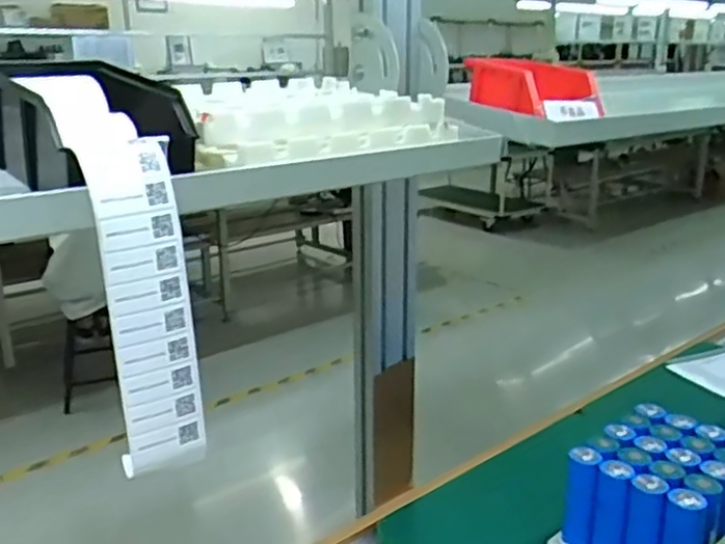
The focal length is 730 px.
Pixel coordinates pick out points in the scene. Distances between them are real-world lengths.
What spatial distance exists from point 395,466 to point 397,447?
0.094 ft

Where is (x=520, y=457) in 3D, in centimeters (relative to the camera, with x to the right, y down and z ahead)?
(26.9, 31.5, 123.2)

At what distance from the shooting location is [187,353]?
51.8 centimetres

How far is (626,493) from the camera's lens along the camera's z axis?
86.2 cm

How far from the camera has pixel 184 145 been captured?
52.6cm

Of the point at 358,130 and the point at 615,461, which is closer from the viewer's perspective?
the point at 358,130

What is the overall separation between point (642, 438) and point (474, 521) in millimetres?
261

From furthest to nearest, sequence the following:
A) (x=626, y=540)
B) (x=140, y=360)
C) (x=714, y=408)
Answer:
(x=714, y=408) > (x=626, y=540) > (x=140, y=360)

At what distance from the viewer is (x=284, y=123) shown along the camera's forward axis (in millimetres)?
586

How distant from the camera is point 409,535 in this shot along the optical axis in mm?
1008

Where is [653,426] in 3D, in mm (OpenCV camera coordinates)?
(390, 207, 971)

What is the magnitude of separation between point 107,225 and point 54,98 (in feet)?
0.359

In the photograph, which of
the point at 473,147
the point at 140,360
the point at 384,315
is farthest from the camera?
the point at 384,315

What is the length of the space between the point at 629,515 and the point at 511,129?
1.568 ft

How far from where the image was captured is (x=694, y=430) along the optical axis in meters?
0.968

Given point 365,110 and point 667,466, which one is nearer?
point 365,110

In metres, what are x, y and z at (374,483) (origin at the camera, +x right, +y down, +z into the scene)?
(0.017, 0.305, 1.047)

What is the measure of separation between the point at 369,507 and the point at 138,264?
0.691 meters

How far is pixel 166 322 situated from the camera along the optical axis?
0.503 metres

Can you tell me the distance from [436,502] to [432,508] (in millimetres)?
10

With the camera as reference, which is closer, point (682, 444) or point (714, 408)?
point (682, 444)

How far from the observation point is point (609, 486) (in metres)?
0.879

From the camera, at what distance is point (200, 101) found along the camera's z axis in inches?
27.69
